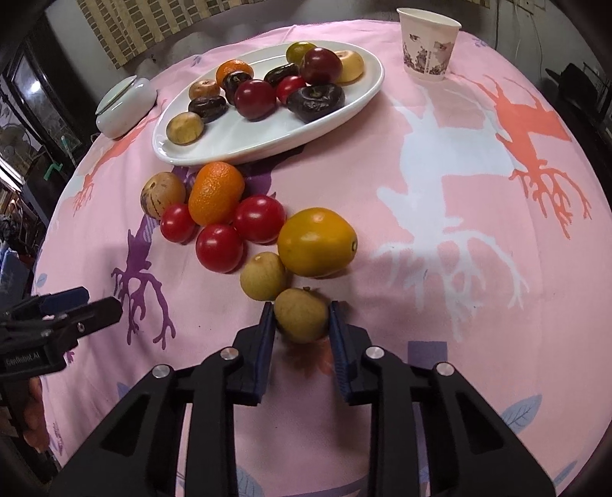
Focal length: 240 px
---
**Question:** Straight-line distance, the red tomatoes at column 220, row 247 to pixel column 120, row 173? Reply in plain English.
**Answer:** I'd say 258 mm.

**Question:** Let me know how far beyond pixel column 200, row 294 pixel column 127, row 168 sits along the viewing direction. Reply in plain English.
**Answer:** 95 mm.

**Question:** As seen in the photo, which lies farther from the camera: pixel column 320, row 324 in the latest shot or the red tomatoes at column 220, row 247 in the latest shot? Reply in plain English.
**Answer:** The red tomatoes at column 220, row 247 in the latest shot lies farther out.

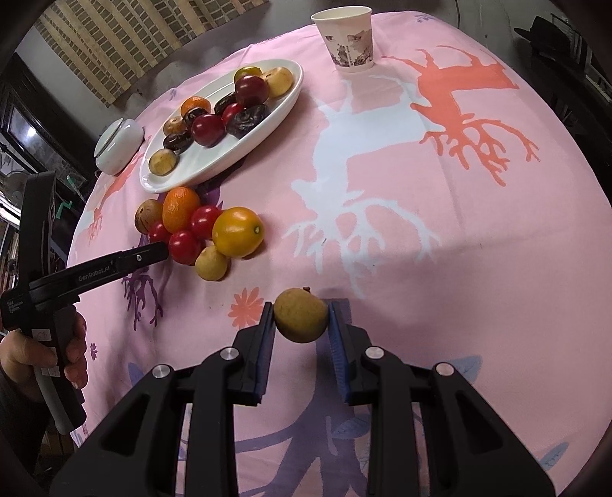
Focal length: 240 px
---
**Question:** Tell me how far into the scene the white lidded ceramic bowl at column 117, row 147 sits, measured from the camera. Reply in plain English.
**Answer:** The white lidded ceramic bowl at column 117, row 147 sits about 343 mm away.

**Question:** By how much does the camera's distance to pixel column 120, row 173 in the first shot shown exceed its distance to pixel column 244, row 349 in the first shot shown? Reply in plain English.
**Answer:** Pixel column 120, row 173 in the first shot shown sits 158 mm further back.

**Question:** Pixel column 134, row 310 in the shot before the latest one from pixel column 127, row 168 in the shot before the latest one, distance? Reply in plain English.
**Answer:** Best guess: 210 mm.

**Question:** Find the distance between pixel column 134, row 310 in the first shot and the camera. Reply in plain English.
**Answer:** Estimated at 154 mm.

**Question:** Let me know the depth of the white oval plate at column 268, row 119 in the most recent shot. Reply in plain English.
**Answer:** Roughly 184 mm.

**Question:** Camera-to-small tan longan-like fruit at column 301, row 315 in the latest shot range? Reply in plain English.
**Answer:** Close to 106 mm.

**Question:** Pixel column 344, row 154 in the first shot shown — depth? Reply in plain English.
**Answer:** It's 167 mm away.

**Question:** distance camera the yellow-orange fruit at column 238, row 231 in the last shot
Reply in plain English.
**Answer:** Close to 155 mm.

